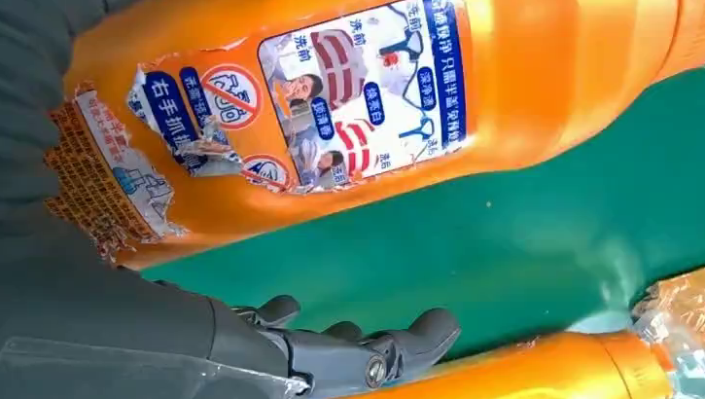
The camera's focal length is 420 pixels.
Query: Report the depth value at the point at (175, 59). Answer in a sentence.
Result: The camera depth at the point at (175, 59) is 105 mm.
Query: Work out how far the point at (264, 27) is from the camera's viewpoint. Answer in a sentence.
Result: The camera's distance to the point at (264, 27) comes out to 104 mm.
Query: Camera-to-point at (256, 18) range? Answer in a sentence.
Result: Measured from the camera, the point at (256, 18) is 105 mm away.
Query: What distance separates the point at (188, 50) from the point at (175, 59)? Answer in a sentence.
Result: Measured point to point, the point at (188, 50) and the point at (175, 59) are 4 mm apart.
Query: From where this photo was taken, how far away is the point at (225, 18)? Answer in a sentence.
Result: Looking through the camera, the point at (225, 18) is about 105 mm away.
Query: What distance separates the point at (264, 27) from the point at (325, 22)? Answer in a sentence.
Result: The distance of the point at (264, 27) from the point at (325, 22) is about 15 mm.
